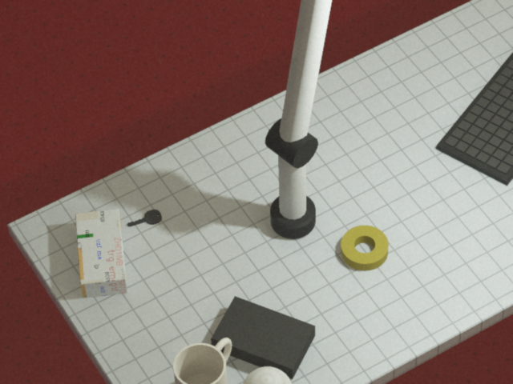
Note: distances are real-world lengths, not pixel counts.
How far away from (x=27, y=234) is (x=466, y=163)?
0.691 meters

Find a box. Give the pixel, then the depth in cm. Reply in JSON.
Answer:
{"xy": [264, 336], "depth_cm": 273.4}

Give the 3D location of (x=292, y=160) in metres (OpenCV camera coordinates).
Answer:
(0.053, -0.046, 2.706)

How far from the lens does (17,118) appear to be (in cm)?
402.3

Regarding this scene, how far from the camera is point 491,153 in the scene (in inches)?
115.74

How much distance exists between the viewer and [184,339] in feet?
9.084

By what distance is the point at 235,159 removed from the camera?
2.968m

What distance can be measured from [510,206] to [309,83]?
1.485 feet

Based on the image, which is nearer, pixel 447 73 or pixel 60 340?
pixel 447 73

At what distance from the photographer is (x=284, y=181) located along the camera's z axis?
278.1 centimetres

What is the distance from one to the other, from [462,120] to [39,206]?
3.915 ft

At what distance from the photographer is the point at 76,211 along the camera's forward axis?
9.563 ft

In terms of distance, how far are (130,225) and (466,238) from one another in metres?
0.516

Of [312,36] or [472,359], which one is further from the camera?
[472,359]

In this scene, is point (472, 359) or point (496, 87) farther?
point (472, 359)

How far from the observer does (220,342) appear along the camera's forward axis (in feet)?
8.790

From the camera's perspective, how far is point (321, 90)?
3.047m

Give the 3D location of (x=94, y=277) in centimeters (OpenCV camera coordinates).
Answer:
(-24.0, 12.7, 279.4)
